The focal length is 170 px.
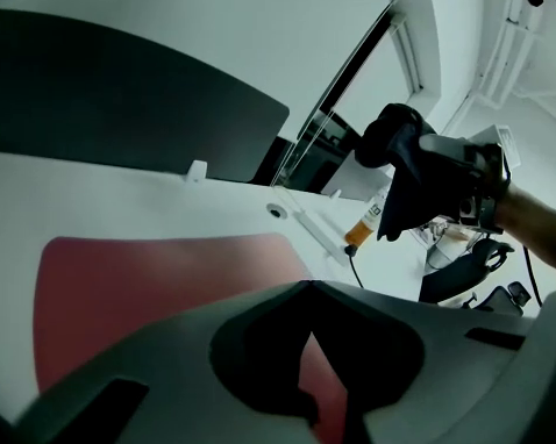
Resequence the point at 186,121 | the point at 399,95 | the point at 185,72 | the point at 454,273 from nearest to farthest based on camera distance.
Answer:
the point at 185,72 < the point at 186,121 < the point at 454,273 < the point at 399,95

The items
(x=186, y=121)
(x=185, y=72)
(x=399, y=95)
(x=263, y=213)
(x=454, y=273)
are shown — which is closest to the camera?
(x=185, y=72)

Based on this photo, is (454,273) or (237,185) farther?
(454,273)

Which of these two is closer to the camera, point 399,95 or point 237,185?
point 237,185

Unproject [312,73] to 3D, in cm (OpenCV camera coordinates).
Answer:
(10.7, -53.4, 49.3)

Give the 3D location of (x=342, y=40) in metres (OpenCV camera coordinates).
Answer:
(0.212, -0.666, 0.412)

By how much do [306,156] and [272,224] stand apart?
73.2cm

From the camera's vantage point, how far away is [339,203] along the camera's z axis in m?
0.842

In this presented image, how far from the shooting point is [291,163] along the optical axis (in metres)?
1.000

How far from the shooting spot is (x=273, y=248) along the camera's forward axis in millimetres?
381

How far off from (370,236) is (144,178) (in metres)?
0.803

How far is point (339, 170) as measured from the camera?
2.366ft

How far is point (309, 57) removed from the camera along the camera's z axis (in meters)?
0.438

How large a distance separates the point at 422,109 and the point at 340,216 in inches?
47.72

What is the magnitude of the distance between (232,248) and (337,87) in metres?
0.882

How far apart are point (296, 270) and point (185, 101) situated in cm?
38.8

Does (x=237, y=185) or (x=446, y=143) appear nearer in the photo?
(x=446, y=143)

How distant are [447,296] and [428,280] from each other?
163 mm

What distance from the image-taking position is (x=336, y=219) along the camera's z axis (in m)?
0.677

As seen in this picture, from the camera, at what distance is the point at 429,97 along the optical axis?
83.8 cm

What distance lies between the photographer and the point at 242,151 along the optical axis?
411mm

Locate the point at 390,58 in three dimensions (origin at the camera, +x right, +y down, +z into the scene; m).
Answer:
(0.606, -0.919, 0.607)

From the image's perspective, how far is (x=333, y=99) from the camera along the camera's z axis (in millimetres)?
736
